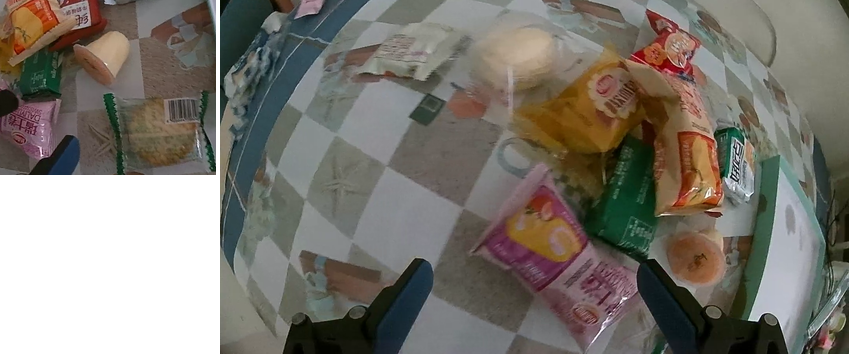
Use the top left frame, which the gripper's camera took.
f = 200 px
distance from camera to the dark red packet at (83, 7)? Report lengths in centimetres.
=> 18.5 cm
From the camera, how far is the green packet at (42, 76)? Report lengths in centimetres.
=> 18.1 cm
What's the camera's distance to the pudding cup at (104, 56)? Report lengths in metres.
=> 0.148 m
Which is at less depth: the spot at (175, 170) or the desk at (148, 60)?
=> the spot at (175, 170)
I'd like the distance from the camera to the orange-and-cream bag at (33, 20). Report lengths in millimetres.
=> 157 mm
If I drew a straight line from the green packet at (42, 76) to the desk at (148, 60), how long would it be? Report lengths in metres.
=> 0.099 m
